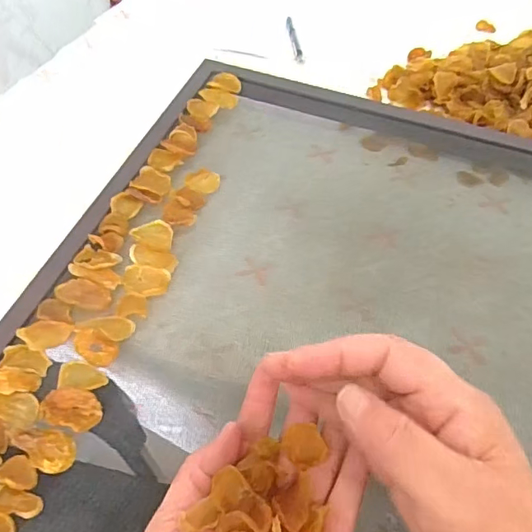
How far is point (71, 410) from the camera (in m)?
0.313
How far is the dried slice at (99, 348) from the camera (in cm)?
33.9
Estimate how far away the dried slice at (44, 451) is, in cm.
30.4
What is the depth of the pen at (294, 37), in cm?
64.5
